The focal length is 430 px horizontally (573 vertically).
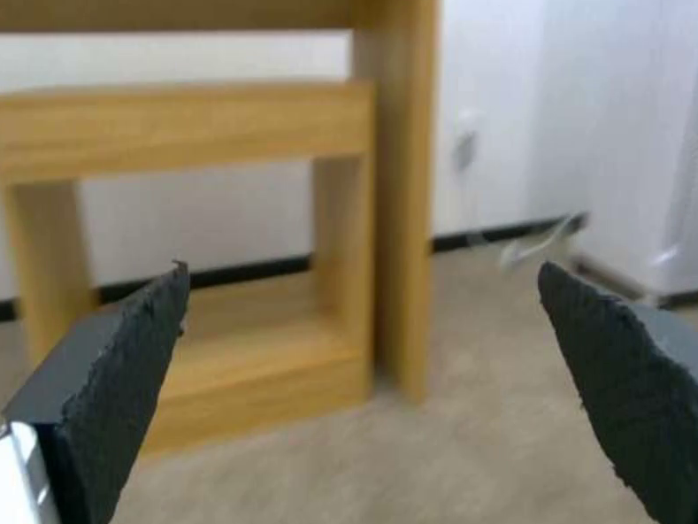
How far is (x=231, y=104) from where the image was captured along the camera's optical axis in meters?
0.724

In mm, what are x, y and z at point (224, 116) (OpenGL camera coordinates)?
(-211, 183, -725)

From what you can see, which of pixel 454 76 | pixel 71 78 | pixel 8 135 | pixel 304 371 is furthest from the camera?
pixel 454 76

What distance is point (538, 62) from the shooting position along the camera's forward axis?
1.705 m

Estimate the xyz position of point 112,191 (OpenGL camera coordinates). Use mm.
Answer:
(-717, 159, -1281)

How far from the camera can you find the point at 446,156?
5.487 feet

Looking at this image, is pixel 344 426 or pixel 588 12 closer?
pixel 344 426

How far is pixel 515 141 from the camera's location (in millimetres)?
1755

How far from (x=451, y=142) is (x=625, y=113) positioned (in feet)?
1.826

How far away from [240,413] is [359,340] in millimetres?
274

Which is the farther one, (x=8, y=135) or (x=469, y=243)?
(x=469, y=243)

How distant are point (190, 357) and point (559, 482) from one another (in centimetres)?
75.7

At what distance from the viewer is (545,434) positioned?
89.9 cm

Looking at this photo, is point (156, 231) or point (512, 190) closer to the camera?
point (156, 231)

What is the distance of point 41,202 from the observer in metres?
0.738

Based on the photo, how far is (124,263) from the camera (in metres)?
1.341

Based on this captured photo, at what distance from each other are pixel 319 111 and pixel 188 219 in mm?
768

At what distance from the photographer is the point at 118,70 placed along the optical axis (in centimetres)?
122.8

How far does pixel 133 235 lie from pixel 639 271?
1.546 m

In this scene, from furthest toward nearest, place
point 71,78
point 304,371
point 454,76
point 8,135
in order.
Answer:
point 454,76
point 71,78
point 304,371
point 8,135

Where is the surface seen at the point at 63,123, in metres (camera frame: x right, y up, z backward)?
(-0.440, 0.159, -0.647)

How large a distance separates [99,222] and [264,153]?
0.813m

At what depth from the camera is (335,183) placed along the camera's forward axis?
3.146 ft
